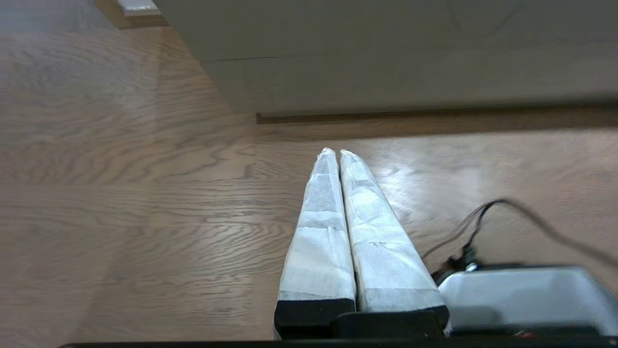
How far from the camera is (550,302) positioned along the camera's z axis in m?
0.559

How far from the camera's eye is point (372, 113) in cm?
90.7

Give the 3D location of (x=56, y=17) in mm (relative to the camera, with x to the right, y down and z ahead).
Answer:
(-841, -534, 1038)

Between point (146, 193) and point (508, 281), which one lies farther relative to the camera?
point (146, 193)

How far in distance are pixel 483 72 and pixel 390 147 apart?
0.304 m

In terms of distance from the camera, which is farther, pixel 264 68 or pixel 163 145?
pixel 163 145

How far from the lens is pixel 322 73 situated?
2.077 feet

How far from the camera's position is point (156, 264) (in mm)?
857

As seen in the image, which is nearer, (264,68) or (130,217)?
(264,68)

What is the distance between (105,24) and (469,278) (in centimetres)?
127.0

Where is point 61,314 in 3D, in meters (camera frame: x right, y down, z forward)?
(-0.675, 0.371, 0.845)

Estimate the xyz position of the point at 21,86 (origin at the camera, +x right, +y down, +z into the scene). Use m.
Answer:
(-0.914, -0.288, 0.989)

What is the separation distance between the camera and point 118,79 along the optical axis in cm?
97.9

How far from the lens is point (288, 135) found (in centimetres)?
91.0

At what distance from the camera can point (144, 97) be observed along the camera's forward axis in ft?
3.154

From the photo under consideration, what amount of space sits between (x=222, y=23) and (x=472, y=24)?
1.276 ft

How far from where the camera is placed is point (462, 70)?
25.01 inches

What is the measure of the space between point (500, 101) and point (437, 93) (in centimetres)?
19.7

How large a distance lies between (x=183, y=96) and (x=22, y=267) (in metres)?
0.660

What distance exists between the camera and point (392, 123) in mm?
898

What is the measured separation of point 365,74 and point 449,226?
18.52 inches
